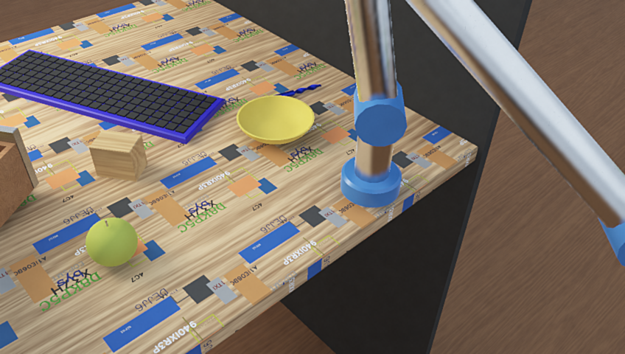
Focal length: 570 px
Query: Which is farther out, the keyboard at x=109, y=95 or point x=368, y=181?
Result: the keyboard at x=109, y=95
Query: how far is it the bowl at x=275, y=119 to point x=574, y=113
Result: 216.5 cm
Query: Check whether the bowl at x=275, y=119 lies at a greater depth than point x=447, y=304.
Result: no
